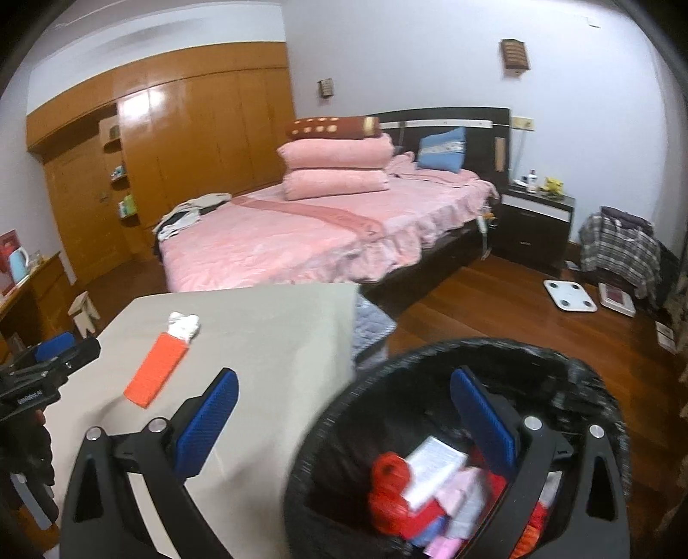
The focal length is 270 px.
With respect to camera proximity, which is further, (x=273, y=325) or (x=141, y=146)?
(x=141, y=146)

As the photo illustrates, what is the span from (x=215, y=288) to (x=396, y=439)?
59.6 centimetres

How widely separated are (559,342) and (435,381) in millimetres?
1010

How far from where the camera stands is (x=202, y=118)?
2.313 m

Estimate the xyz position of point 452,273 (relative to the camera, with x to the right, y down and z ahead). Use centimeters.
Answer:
(60.8, -11.2, 140.5)

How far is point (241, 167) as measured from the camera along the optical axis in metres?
2.961

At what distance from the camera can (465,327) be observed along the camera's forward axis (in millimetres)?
1067

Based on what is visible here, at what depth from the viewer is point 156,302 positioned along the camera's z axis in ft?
1.700

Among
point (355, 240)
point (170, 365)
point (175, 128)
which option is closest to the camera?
point (170, 365)

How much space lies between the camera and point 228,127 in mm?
2601

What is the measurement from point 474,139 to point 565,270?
3.765ft

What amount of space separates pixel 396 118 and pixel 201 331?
241.9cm

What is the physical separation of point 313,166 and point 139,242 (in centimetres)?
268.4

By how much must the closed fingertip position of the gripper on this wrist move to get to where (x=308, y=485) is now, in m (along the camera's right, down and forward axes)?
(-0.030, 0.119, 0.042)

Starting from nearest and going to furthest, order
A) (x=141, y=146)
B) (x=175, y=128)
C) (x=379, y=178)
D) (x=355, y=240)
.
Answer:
(x=355, y=240), (x=379, y=178), (x=141, y=146), (x=175, y=128)

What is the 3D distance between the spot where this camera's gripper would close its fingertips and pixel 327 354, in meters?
0.220

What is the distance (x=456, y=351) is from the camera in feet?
0.958

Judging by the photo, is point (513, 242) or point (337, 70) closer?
point (513, 242)

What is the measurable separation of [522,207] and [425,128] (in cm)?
110.0

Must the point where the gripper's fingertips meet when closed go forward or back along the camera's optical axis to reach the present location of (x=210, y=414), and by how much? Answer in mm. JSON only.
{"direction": "back", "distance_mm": 49}

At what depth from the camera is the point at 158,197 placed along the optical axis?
2377 mm

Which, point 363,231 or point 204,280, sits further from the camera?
point 363,231

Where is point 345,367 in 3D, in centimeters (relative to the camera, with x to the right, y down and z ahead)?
(0.1, 9.9, 34.4)

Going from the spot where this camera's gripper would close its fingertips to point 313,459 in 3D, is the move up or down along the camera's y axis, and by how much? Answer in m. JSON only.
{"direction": "down", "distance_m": 0.107}

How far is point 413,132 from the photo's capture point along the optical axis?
193.1 centimetres

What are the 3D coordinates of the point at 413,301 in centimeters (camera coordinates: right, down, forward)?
(32.5, 3.9, 122.0)

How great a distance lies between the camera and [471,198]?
136.2cm
